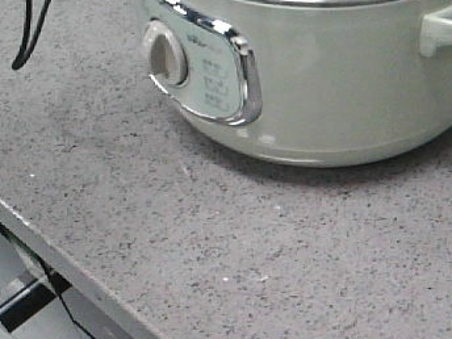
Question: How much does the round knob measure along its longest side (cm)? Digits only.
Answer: 4.0

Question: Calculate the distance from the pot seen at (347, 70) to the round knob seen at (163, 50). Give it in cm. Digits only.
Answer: 10.9

